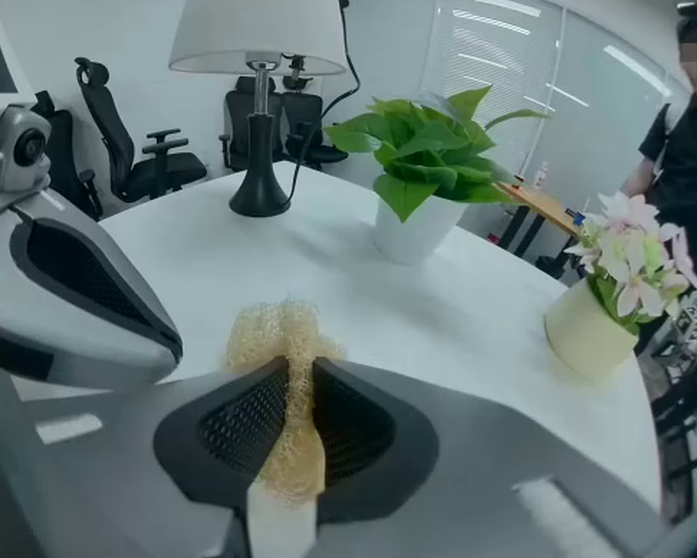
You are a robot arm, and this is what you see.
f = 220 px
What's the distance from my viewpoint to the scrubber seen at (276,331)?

11.9 centimetres or so.

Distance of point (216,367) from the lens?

Estimated at 13.2 centimetres.

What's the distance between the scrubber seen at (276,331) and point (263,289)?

Estimated: 8.5 centimetres.

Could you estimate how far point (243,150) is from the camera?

The depth is 149.2 centimetres.

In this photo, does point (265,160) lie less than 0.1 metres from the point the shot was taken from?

no

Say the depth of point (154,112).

It's roughly 83.9 centimetres from the lens.

